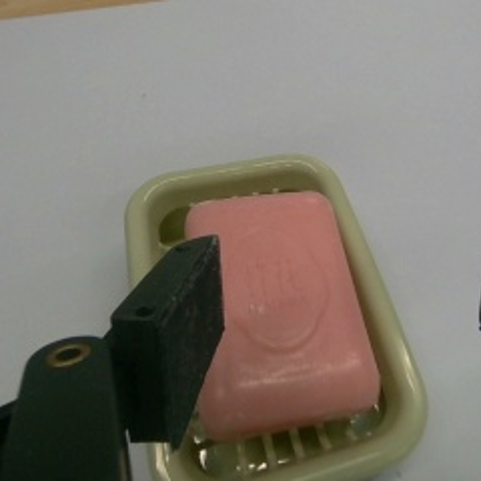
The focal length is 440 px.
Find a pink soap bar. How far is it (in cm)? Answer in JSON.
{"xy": [293, 377], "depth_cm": 12.2}
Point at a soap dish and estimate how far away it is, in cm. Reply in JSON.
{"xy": [349, 447], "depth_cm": 12.6}
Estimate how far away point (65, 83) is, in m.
0.237
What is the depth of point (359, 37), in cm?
28.1
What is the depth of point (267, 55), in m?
0.264
